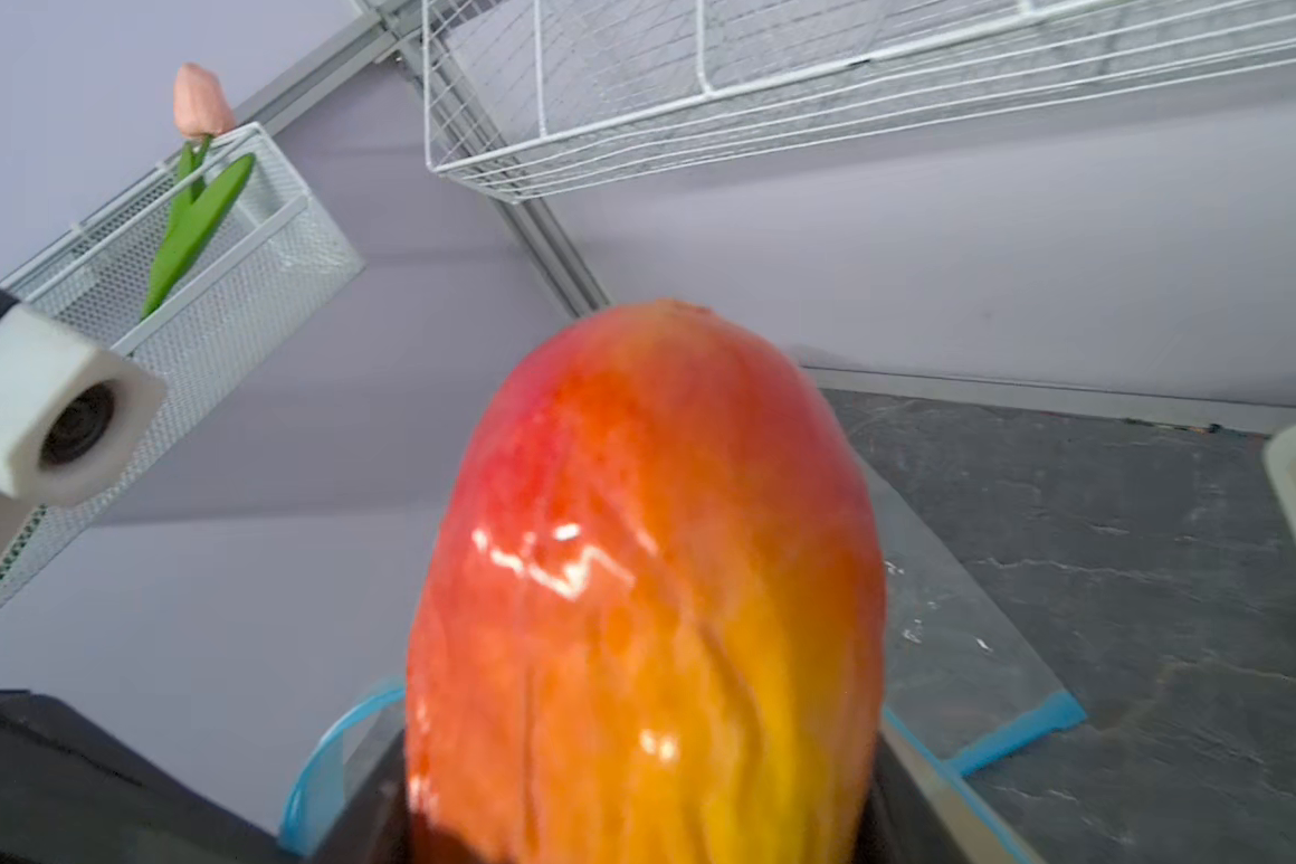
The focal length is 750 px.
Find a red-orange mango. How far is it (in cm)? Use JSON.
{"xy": [651, 598], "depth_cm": 6.7}
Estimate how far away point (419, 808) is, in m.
0.076
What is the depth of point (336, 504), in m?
0.653
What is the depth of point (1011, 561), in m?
0.419
